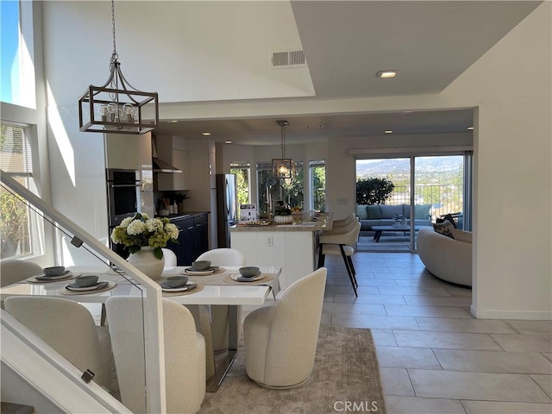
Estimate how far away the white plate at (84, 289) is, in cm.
237.7
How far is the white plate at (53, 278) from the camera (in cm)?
230.3
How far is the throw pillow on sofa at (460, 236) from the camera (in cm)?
582.4
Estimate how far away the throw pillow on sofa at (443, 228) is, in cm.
624.6
